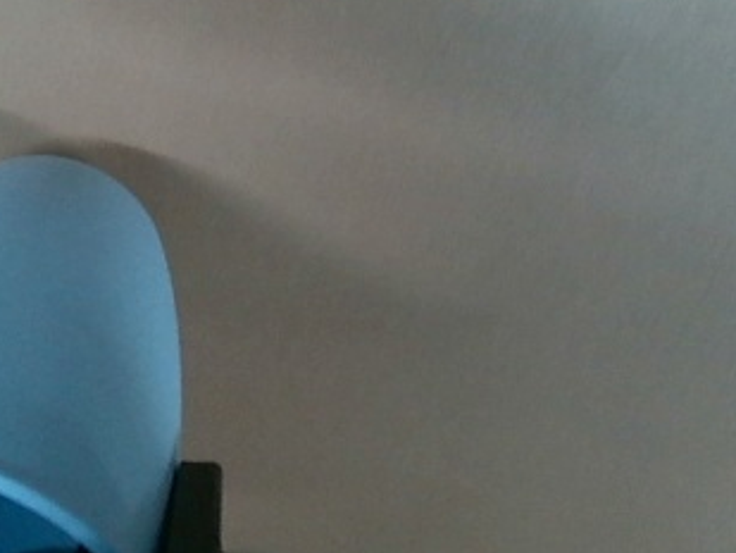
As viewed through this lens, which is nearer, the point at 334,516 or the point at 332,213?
the point at 332,213

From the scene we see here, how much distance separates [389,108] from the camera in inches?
9.14

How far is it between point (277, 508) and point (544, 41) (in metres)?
0.151

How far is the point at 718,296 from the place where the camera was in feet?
0.904

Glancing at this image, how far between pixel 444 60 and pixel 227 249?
0.073 metres

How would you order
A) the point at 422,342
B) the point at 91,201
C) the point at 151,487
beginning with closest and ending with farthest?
the point at 151,487 < the point at 91,201 < the point at 422,342

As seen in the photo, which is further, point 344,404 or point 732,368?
point 732,368

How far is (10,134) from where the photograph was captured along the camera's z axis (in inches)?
8.46

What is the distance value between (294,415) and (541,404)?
7.2 centimetres

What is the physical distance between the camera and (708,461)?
300 millimetres

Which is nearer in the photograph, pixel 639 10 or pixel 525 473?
pixel 639 10

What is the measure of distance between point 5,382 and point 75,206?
0.234ft

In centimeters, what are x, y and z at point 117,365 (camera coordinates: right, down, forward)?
(-4.1, 1.5, 14.7)

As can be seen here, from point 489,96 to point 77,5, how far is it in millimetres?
104

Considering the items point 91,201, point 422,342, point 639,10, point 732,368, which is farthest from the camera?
point 732,368

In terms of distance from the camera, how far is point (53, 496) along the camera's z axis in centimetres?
11.4

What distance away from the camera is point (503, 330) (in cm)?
26.6

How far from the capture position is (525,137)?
9.58 inches

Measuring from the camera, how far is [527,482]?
0.955 feet

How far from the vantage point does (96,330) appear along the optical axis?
0.488 ft

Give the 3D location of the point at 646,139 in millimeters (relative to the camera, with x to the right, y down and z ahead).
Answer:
(71, -36, 250)

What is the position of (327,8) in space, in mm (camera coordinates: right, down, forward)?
(-10, -64, 218)

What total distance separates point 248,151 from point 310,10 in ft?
0.124
